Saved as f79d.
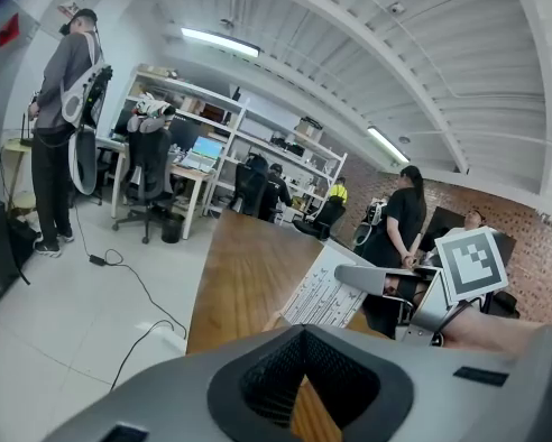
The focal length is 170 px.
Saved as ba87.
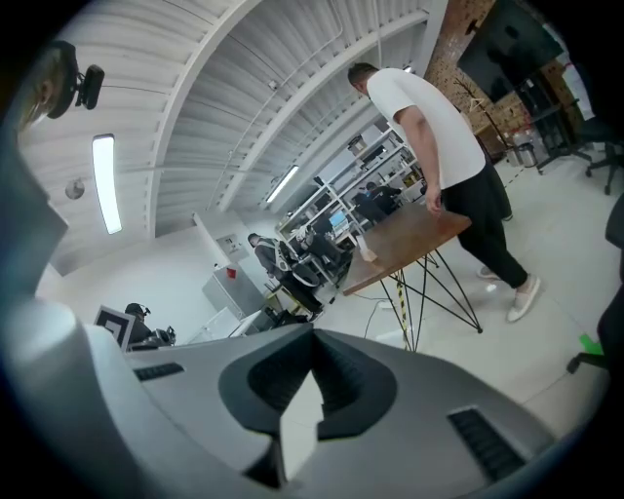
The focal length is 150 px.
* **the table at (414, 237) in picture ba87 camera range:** 2 ft.
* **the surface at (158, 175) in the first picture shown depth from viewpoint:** 5 ft.
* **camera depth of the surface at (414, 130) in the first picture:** 7 ft.
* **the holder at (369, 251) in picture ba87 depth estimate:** 2 ft.
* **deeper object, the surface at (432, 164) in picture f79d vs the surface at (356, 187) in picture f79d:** The surface at (356, 187) in picture f79d.
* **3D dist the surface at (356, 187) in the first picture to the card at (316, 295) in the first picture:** 17 ft.
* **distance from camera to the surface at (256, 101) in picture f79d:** 13 ft.
